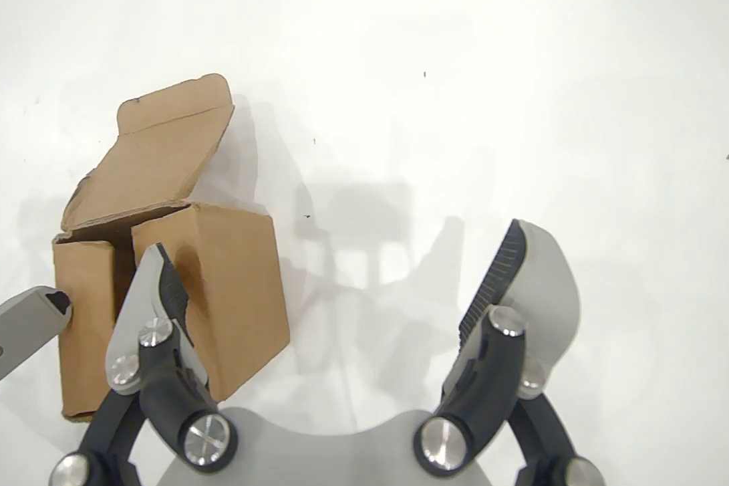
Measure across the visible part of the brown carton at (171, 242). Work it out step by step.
Real span ≈ 11.2 cm
Opposite edges: (54, 257), (272, 230)
Span in the image = √((272 − 54)² + (257 − 230)²) = 220 px
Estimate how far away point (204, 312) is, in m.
0.129
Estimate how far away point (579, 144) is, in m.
0.170
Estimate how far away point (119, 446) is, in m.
0.072
